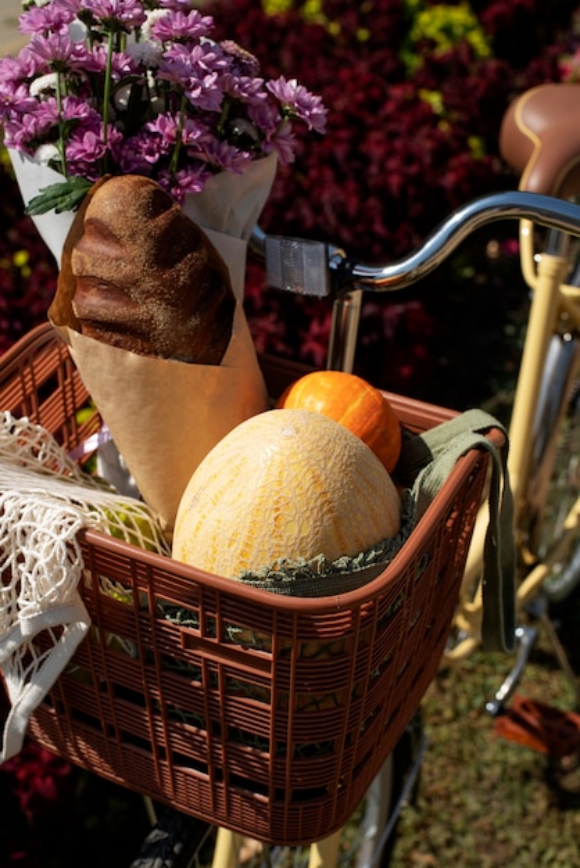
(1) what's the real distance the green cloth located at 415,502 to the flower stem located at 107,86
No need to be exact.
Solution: The green cloth located at 415,502 and the flower stem located at 107,86 are 0.39 m apart.
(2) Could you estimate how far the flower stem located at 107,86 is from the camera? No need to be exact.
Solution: The flower stem located at 107,86 sits 1.11 m from the camera.
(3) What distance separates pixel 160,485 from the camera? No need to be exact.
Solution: Along the camera's viewing axis, pixel 160,485 is 1.17 m out.
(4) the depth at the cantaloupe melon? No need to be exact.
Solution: The distance between the lens and the cantaloupe melon is 1.03 m.
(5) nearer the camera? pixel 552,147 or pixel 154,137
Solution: Out of pixel 552,147 and pixel 154,137, closest to the camera is pixel 154,137.
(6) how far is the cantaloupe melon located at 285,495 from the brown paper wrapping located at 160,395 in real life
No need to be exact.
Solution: From the brown paper wrapping located at 160,395 to the cantaloupe melon located at 285,495 it is 0.15 m.
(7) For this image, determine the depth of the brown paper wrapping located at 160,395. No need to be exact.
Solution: In this image, the depth of the brown paper wrapping located at 160,395 is roughly 1.12 m.
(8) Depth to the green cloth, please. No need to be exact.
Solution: The estimated depth of the green cloth from the camera is 1.11 m.
